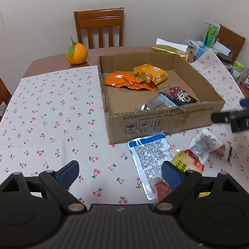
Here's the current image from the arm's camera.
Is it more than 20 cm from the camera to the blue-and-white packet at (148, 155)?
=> Yes
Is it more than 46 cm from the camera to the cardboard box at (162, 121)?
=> No
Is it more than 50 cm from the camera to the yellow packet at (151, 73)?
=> No
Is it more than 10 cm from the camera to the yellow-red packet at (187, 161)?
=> Yes
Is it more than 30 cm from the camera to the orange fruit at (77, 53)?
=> Yes
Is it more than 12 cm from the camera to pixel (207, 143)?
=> Yes
